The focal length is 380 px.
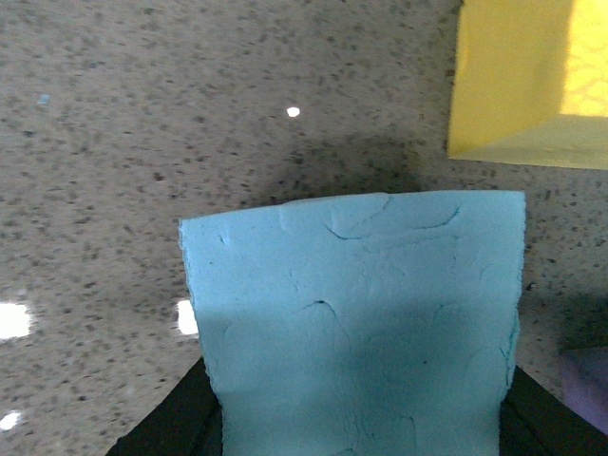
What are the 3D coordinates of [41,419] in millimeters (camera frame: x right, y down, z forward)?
(-98, 69, 139)

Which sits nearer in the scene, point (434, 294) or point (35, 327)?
point (434, 294)

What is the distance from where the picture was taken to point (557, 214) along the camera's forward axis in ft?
0.402

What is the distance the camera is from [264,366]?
6.9 centimetres

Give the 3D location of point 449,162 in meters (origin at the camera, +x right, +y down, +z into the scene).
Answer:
(0.047, -0.023, 0.123)

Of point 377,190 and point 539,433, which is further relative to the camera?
point 377,190

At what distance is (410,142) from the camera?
12.3 centimetres

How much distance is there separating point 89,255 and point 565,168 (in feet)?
0.535

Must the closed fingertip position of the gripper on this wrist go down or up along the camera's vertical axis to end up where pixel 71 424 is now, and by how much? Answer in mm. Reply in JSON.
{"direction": "down", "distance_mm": 48}

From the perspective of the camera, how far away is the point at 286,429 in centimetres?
7.1

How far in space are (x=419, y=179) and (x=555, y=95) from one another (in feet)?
0.199

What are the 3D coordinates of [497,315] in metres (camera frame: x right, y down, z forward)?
(0.035, 0.015, 0.068)

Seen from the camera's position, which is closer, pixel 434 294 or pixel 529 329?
pixel 434 294

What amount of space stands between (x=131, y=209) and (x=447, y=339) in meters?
0.110

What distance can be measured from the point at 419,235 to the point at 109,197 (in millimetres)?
110

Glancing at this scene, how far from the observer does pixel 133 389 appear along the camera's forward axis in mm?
136

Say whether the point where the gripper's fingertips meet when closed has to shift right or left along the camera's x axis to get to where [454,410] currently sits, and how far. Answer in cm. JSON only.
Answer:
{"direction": "right", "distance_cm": 2.0}

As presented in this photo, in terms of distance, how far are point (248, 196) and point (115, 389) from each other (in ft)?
0.282

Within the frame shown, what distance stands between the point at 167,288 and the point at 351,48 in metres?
0.102

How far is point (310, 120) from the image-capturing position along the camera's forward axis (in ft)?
0.410

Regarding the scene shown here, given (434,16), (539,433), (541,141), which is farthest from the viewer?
(434,16)

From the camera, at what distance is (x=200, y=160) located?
12.8cm

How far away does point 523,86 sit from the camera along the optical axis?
75 millimetres

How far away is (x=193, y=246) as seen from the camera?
0.223ft

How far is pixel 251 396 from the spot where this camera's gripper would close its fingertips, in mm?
36

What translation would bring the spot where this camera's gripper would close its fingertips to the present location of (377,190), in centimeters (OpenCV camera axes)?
(1.6, -3.6, 2.4)

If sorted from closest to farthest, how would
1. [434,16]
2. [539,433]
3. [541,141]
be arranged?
[539,433] < [541,141] < [434,16]
